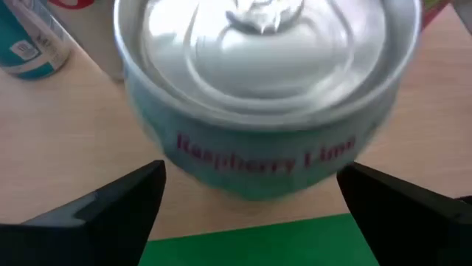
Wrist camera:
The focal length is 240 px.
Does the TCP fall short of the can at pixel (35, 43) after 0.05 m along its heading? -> yes
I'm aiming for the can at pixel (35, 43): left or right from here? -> left
